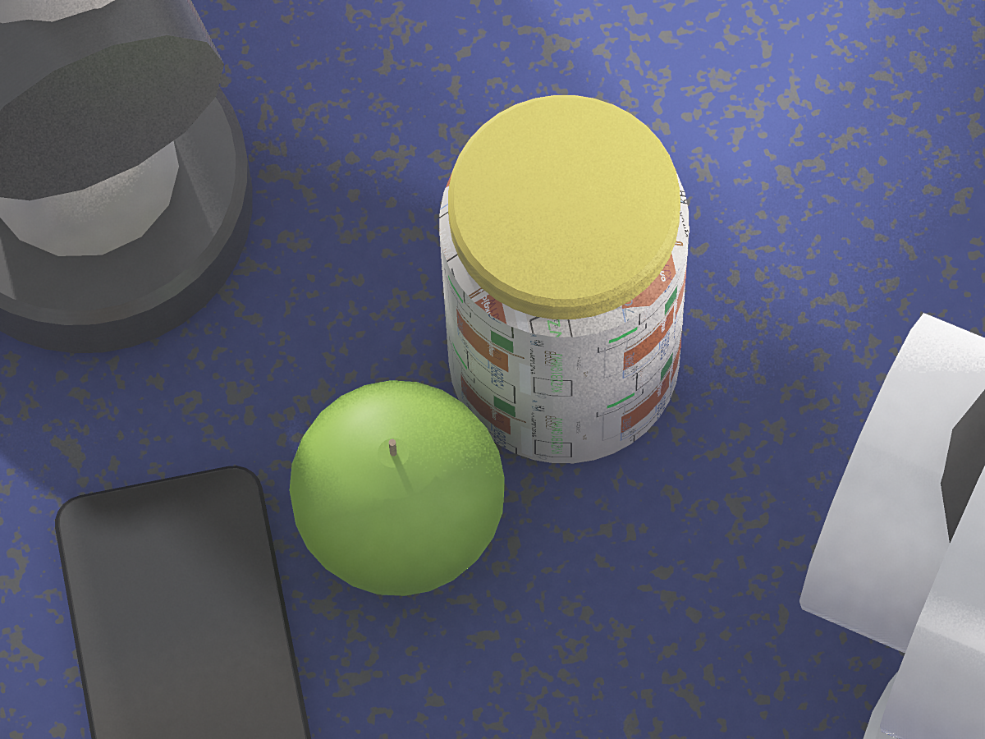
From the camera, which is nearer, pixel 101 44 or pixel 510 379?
pixel 101 44

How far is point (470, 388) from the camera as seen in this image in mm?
1426

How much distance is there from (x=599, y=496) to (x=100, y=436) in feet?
0.607

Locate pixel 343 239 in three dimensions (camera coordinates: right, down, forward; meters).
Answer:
(-0.056, -0.049, 1.491)

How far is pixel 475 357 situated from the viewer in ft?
4.563

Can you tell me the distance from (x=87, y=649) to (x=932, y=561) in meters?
0.317

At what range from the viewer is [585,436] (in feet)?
4.679

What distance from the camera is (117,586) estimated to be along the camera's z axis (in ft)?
4.698

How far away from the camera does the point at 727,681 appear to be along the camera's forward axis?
1.423 metres

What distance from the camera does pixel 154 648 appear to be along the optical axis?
1423 millimetres

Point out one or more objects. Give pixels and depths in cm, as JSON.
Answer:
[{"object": "jar", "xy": [564, 277], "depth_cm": 132.4}]

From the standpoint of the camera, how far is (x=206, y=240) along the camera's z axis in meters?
1.454

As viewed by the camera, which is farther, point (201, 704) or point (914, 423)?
point (201, 704)

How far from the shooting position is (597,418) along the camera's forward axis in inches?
55.59

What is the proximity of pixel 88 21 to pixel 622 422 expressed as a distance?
0.859 feet

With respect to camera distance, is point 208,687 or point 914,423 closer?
point 914,423

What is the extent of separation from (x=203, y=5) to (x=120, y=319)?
0.149m

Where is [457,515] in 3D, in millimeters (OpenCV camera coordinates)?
(-12, 51, 1386)
